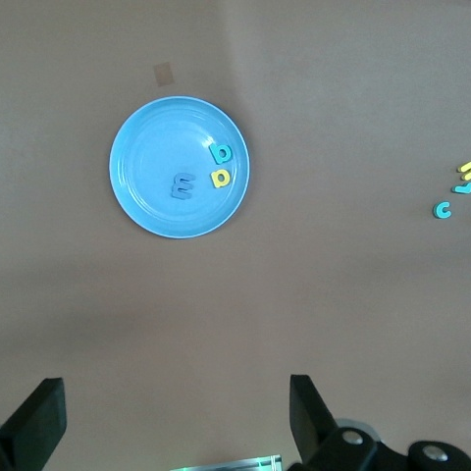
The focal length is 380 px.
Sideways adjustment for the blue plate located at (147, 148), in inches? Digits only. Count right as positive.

-2.8

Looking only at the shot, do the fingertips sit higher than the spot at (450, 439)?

yes

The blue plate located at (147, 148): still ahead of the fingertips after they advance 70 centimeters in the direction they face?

no

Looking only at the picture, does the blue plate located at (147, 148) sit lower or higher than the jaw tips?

higher

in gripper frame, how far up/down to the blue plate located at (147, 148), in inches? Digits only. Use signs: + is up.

6.3

